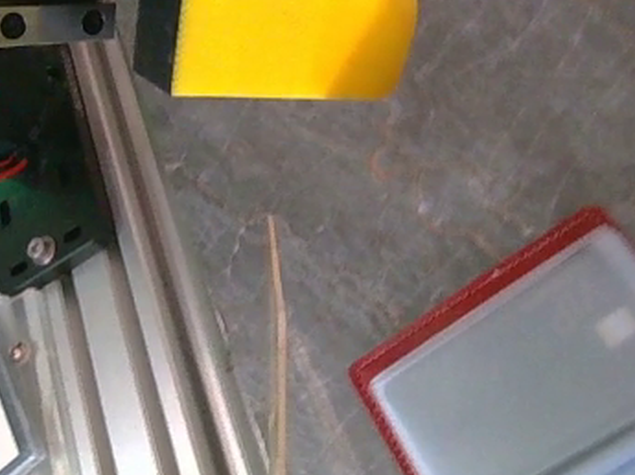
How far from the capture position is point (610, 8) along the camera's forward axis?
0.887ft

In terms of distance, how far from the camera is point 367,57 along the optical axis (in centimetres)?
12.0

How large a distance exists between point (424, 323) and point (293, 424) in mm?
63

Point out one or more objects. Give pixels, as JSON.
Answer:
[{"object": "card", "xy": [277, 358]}]

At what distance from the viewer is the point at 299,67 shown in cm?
13.0

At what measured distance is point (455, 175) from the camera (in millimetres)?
275

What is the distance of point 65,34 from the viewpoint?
16.6cm

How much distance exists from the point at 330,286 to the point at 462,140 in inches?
2.96

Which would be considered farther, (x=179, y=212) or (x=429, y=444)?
(x=179, y=212)

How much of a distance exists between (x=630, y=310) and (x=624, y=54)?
9.6 centimetres

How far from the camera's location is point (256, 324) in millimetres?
290

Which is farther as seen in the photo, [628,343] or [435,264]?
[435,264]

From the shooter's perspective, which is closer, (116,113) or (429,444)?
(429,444)

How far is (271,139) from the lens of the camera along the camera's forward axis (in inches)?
12.48

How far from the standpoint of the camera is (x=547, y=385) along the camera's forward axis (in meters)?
0.228

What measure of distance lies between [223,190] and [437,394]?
0.441ft

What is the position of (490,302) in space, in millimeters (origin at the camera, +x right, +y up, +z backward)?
(58, -22, -244)

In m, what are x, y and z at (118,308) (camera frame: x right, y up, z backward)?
(-0.090, -0.032, -0.323)
